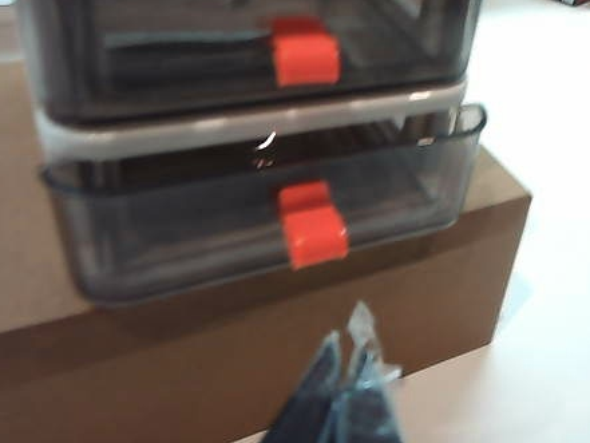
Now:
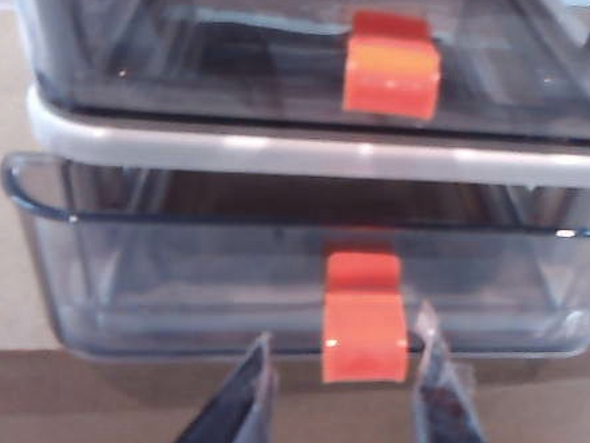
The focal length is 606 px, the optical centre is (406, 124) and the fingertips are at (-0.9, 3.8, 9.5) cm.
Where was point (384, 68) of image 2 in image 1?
[303, 54]
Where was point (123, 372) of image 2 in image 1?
[136, 316]
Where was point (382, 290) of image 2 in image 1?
[320, 205]
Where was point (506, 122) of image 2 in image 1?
[378, 77]
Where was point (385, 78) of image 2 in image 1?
[306, 60]
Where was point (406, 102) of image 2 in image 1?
[320, 74]
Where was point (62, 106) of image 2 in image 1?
[71, 124]
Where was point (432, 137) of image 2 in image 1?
[333, 96]
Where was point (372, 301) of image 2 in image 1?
[315, 212]
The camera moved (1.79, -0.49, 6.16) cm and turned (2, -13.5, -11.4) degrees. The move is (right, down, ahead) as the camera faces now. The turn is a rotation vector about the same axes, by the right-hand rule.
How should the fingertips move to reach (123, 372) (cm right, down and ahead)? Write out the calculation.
In image 1: (136, 316)
Lens distortion: small
Without the rotation = (136, 316) rotated by (-2, 13.5, 11.4) degrees = (259, 284)
Shift in x = 259 - 123 = 136 px
Pixels from centre = 259 - 406 = -147 px
Depth = (focal length * move right - pixels from centre * move ahead) / shift = (606 * 1.79 - (-147) * 6.16) / 136 = (1084.74 - (-905.52)) / 136 = 1990.26 / 136 = 14.6 cm
Right of the camera = (x - centre x) * depth / focal length = (123 - 406) * 14.6 / 606 = -6.8 cm
Down from the camera = (y - centre y) * depth / focal length = (372 - 124) * 14.6 / 606 = 6.0 cm
Offset = (right, down, depth) - fingertips = (-6.8, 6.0, 14.6) - (-0.9, 3.8, 9.5) = (-5.9, 2.2, 5.1) cm
Would the fingertips close on that exact spot? no
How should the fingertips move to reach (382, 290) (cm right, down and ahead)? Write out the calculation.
In image 1: (320, 205)
Lens distortion: small
Without the rotation = (320, 205) rotated by (-2, 13.5, 11.4) degrees = (446, 221)
Shift in y = 221 - 290 = -69 px
Pixels from centre = 221 - 124 = 97 px
Depth = (focal length * move down - pixels from centre * move ahead) / shift = (606 * (-0.49) - 97 * 6.16) / (-69) = (-296.94 - 597.52) / (-69) = -894.46 / (-69) = 13.0 cm
Right of the camera = (x - centre x) * depth / focal length = (382 - 406) * 13.0 / 606 = -0.5 cm
Down from the camera = (y - centre y) * depth / focal length = (290 - 124) * 13.0 / 606 = 3.6 cm
Offset = (right, down, depth) - fingertips = (-0.5, 3.6, 13.0) - (-0.9, 3.8, 9.5) = (0.4, -0.2, 3.5) cm
Would the fingertips close on that exact spot? no
